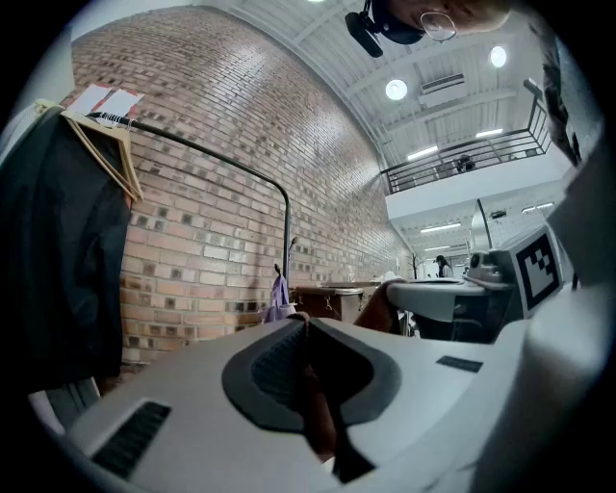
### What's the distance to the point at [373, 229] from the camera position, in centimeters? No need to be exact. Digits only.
223

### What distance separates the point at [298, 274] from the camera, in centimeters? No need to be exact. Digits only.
96

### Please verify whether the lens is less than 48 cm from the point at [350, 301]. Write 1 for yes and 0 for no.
0

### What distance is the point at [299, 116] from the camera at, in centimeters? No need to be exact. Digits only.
127

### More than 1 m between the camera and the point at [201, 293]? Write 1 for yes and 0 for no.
0

